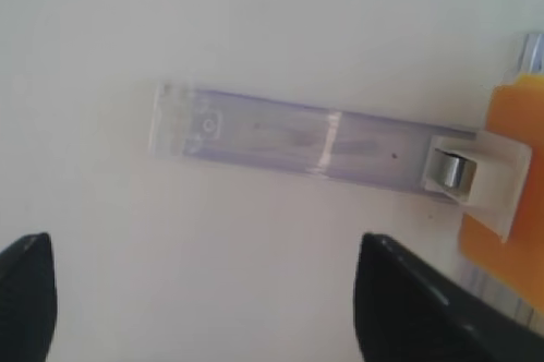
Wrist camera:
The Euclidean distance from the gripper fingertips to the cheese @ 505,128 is 0.177 meters.
